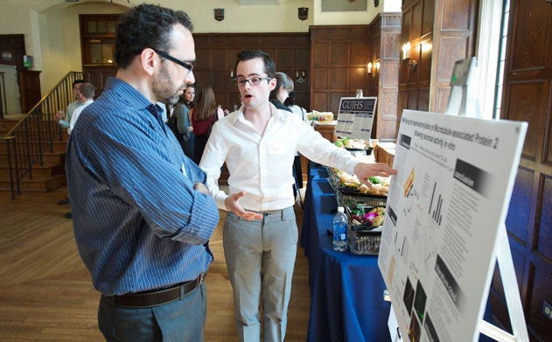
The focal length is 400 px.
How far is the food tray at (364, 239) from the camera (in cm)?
175.3
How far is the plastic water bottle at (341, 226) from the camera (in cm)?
183.8
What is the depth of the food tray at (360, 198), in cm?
221.7
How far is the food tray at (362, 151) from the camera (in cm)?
382.4
